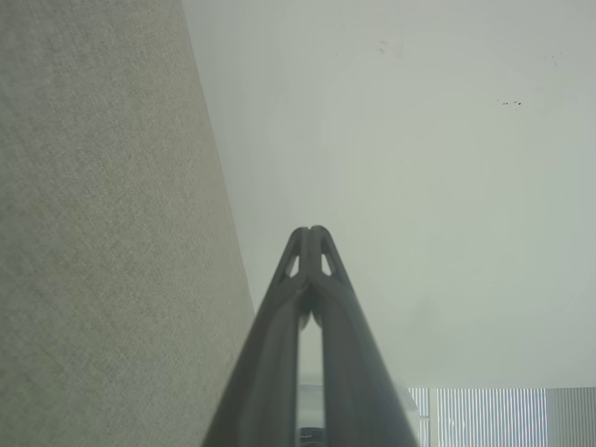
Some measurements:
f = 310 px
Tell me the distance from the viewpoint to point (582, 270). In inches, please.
25.1 inches.
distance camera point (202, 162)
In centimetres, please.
30.9 centimetres.
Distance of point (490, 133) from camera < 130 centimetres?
Yes.
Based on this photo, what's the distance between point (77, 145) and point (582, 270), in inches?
36.3 inches.
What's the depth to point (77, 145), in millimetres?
165 millimetres.
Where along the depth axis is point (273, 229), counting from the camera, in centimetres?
74.7 centimetres.
